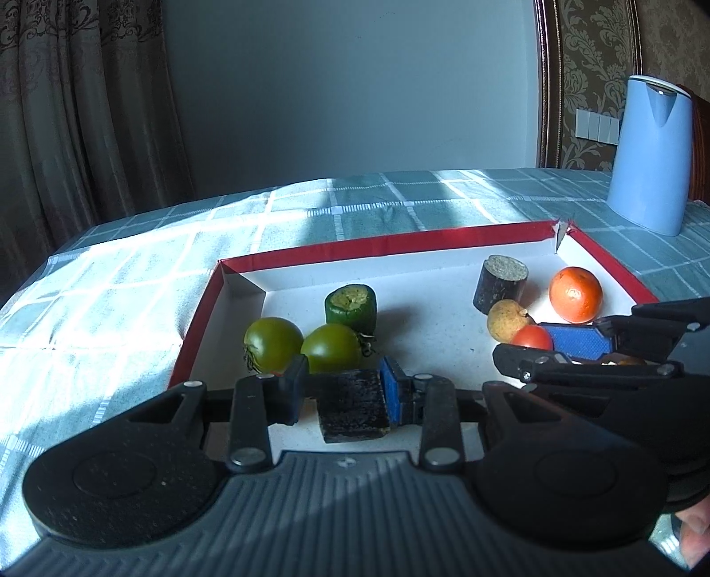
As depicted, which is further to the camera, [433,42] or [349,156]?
[349,156]

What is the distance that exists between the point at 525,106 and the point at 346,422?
3.526ft

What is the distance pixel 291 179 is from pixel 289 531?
1.142 meters

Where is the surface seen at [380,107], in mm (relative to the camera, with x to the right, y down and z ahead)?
(109, -538, 923)

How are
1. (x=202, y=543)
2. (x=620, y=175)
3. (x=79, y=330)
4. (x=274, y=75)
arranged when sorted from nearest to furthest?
(x=202, y=543) < (x=79, y=330) < (x=620, y=175) < (x=274, y=75)

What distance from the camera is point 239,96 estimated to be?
94.8cm

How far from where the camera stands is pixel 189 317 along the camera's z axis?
0.245 meters

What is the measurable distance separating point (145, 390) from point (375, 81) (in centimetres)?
99.9

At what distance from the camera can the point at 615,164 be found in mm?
374

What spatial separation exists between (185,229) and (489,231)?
0.359 meters

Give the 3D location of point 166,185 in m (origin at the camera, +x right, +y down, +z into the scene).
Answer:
(-0.661, -0.353, 1.058)

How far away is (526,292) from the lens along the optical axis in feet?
0.777

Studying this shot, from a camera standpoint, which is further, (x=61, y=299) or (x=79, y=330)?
(x=61, y=299)

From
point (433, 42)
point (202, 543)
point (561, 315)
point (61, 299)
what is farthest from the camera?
point (433, 42)

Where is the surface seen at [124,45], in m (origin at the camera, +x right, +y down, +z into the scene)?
(-0.715, -0.761, 0.678)

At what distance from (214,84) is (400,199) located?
0.919 m

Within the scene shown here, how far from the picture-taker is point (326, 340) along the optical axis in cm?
16.8

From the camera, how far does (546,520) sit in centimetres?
3.6

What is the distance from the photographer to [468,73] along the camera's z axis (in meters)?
0.808

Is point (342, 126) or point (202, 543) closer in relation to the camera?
point (202, 543)

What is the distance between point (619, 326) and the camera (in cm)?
12.5

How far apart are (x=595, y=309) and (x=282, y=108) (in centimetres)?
104.3

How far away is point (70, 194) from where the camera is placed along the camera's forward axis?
582mm
